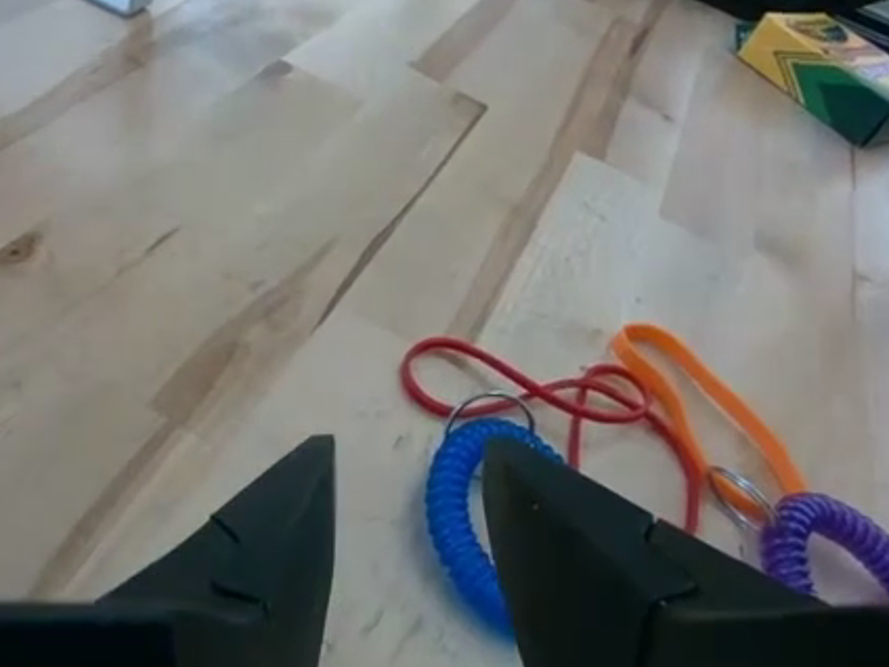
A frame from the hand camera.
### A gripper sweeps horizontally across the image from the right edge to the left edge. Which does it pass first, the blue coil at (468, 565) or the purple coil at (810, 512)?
the purple coil

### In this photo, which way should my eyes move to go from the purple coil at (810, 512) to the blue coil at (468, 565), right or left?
left

